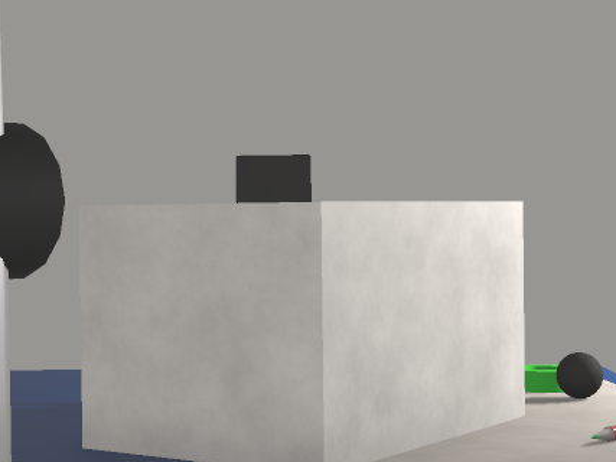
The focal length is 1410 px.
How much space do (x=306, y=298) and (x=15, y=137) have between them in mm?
249

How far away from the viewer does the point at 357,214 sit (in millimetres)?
910

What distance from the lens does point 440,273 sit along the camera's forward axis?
1.007 m

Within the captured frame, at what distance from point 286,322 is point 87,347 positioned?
0.554 ft

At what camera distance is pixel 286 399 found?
0.890 meters

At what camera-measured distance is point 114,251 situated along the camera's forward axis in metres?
0.964

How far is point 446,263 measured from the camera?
1.015 metres

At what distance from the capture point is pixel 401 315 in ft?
3.146

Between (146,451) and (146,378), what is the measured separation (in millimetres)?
49

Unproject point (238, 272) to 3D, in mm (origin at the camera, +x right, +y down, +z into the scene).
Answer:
(-45, 27, 908)

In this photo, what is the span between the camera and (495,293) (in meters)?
1.083

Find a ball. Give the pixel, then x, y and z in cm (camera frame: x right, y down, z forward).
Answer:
(579, 376), at (23.0, 12.3, 120.9)

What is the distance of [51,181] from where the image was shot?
701 mm

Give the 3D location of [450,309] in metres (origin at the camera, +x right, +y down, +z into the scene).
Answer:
(0.103, 0.057, 1.020)
